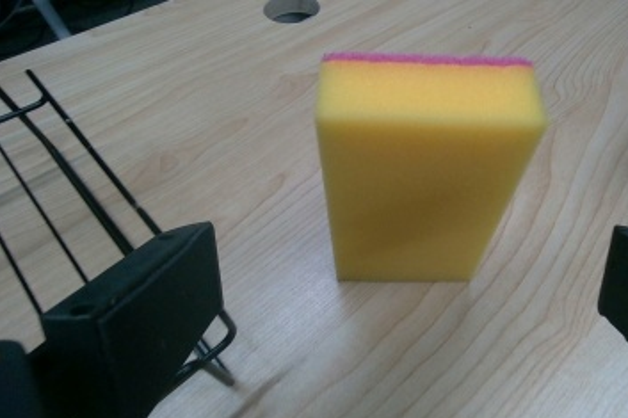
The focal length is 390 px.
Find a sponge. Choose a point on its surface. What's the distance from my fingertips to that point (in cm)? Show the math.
Where the fingertips would meet: at (403, 239), depth: about 11.4 cm
Sponge: at (431, 120), depth: about 11.2 cm
Ahead = object depth - fingertip depth = 11.2 - 11.4 = -0.2 cm
Right of the fingertips: about 0.8 cm
Down from the fingertips: about -3.5 cm
Distance = sqrt(ahead^2 + right^2 + down^2) = sqrt((-0.2)^2 + 0.8^2 + (-3.5)^2) = 3.6 cm
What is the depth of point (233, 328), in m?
0.179
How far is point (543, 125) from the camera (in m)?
0.114
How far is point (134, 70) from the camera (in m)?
0.288
